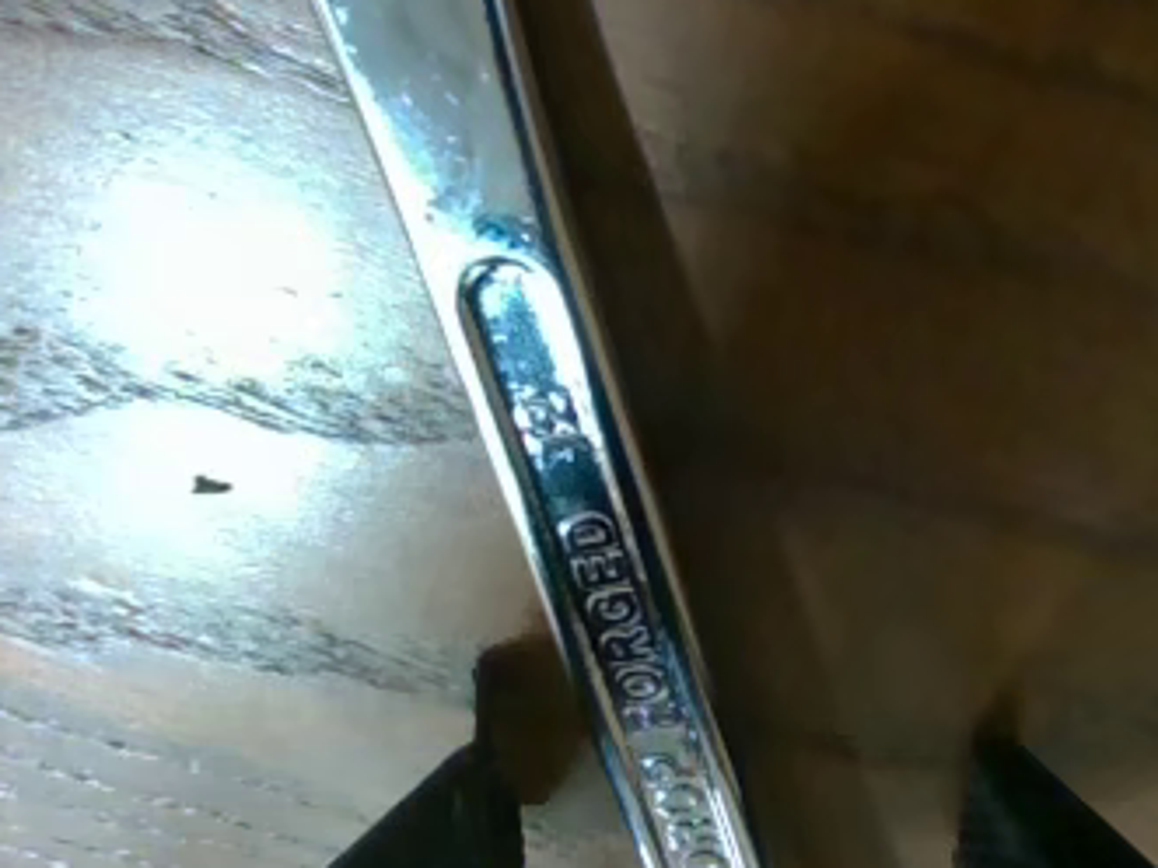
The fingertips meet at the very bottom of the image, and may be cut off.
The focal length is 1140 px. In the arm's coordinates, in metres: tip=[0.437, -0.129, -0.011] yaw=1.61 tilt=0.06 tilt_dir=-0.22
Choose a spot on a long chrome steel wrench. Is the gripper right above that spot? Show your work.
Long chrome steel wrench: pixel (589, 565)
Spot straight below the gripper: (732, 835)
Gap right in the picture ≈ -0.011 m
Gap up in the picture ≈ 0.026 m
Picture right, in the arm's axes = (cos(yaw), sin(yaw)) = (cos(1.61), sin(1.61)) = (-0.039, 0.999)
Picture up, in the arm's axes = (-sin(yaw), cos(yaw)) = (-0.999, -0.039)
Move = gap right · picture right + gap up · picture up = -0.011 · (-0.039, 0.999) + 0.026 · (-0.999, -0.039) = (-0.026, -0.012) m
Target = tip + move = (0.437, -0.129) + (-0.026, -0.012) = (0.411, -0.141) m
Distance to move = √((-0.026)² + (-0.012)²) = 0.029 m
Lined up (within 0.02 m)? 0.029 ≥ 0.02, so no
